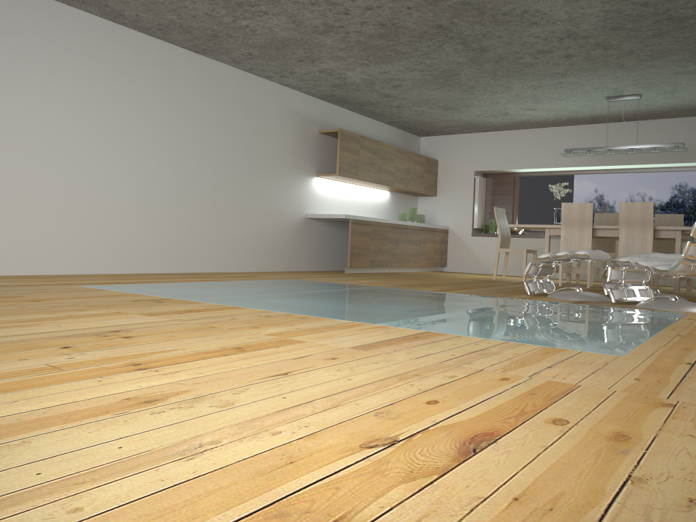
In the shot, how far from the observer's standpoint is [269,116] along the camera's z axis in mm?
7733

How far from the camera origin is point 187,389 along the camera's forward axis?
1.50 m

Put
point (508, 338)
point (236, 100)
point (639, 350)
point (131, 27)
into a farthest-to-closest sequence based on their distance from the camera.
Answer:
point (236, 100)
point (131, 27)
point (508, 338)
point (639, 350)

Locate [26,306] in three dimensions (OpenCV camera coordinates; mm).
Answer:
(-1627, 320, 3045)

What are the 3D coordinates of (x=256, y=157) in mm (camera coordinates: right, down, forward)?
(-1147, -1074, 7561)

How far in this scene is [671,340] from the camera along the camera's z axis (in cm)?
280

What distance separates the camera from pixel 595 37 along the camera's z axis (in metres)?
5.71

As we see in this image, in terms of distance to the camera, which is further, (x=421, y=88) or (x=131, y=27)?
(x=421, y=88)

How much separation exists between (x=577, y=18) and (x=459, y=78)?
6.89ft

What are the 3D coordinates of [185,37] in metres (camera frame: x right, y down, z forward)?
(-1.67, -2.12, 6.19)

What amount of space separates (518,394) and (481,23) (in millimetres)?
4618

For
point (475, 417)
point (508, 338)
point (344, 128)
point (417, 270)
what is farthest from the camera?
point (417, 270)

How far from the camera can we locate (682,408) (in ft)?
4.99

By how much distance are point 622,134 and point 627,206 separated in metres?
2.82

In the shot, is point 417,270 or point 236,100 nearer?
point 236,100

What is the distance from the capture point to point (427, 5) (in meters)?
5.11

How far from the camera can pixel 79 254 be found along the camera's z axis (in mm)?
5639

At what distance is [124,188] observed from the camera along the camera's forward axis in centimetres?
602

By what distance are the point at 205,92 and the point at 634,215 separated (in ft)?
16.6

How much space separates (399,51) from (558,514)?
19.6 feet

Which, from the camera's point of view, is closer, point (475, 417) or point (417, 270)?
point (475, 417)

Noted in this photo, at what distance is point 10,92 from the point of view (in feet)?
16.7

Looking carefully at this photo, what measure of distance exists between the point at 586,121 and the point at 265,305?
7373 mm
